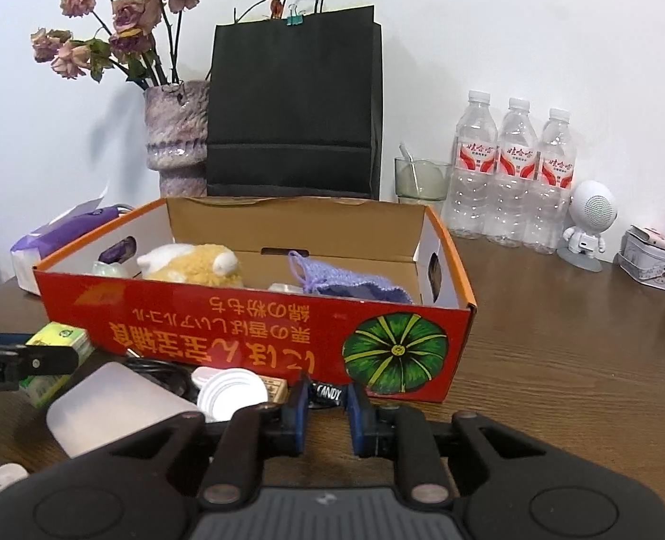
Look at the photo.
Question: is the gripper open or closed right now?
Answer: partly open, around a small item

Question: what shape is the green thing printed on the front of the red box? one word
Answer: round

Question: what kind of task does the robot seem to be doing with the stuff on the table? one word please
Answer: tidying

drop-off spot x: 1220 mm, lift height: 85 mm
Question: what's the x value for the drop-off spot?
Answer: 1220 mm

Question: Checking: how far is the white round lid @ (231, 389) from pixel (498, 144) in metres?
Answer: 0.468 m

